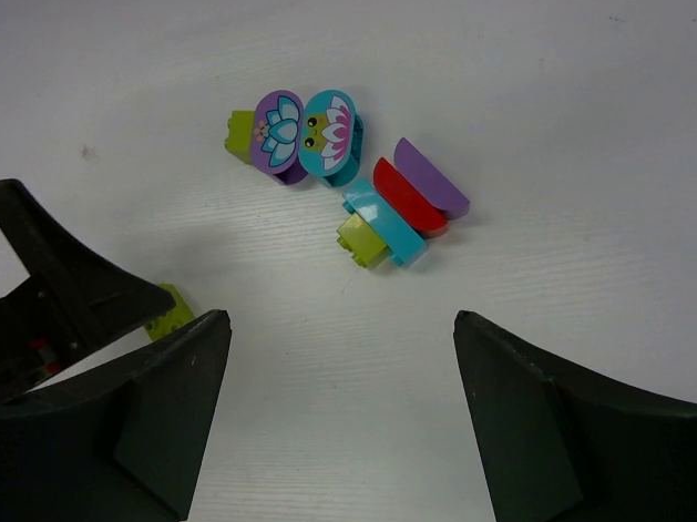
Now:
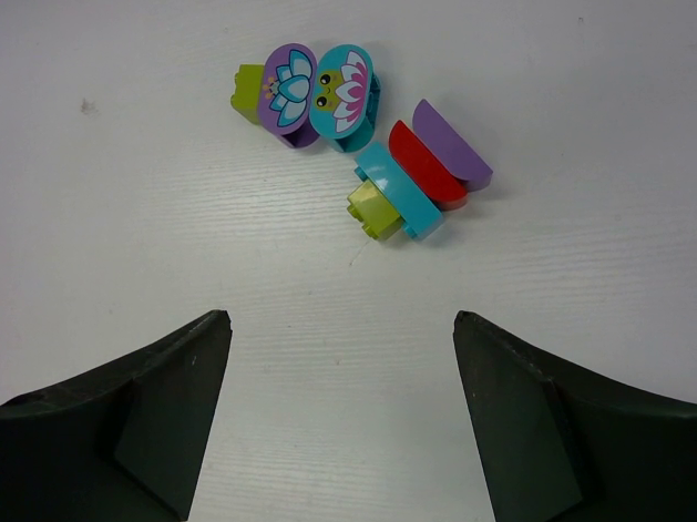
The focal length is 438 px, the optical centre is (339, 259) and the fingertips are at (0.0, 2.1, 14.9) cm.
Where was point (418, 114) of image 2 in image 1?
[398, 151]
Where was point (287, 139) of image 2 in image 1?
[279, 177]
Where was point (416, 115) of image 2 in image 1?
[397, 152]
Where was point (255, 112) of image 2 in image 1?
[248, 154]
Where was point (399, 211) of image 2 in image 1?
[385, 240]
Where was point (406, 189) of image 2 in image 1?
[390, 219]
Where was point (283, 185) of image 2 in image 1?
[276, 220]
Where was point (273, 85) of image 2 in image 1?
[263, 129]
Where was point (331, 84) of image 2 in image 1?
[318, 126]
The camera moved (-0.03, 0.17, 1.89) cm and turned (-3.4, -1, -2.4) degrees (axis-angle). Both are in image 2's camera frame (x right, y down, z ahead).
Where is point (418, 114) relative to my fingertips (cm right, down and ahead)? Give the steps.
Same point in image 1: (398, 151)
Lens distortion: small, but the parallax is too slight for a reliable depth
Depth by eye ≈ 26.5 cm
Right of the camera = (x - centre x) × depth / focal length = (418 - 339) × 26.5 / 438 = 4.8 cm
Down from the camera = (y - centre y) × depth / focal length = (114 - 259) × 26.5 / 438 = -8.8 cm
Offset = (right, down, depth) - fingertips = (4.8, -8.8, 26.5) - (0.0, 2.1, 14.9) = (4.8, -10.9, 11.6) cm
Would closing now pinch that exact spot? no
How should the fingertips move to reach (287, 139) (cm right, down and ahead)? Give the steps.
Same point in image 1: (279, 177)
Lens distortion: small
Corrected for the turn = (279, 177) rotated by (3.4, 1, 2.4) degrees = (290, 148)
Parallax in y = 148 - 139 = 9 px, too small to triangulate
Depth by eye ≈ 30.1 cm
Right of the camera = (x - centre x) × depth / focal length = (287 - 339) × 30.1 / 438 = -3.6 cm
Down from the camera = (y - centre y) × depth / focal length = (139 - 259) × 30.1 / 438 = -8.2 cm
Offset = (right, down, depth) - fingertips = (-3.6, -8.2, 30.1) - (0.0, 2.1, 14.9) = (-3.6, -10.3, 15.2) cm
Would closing now pinch that exact spot? no
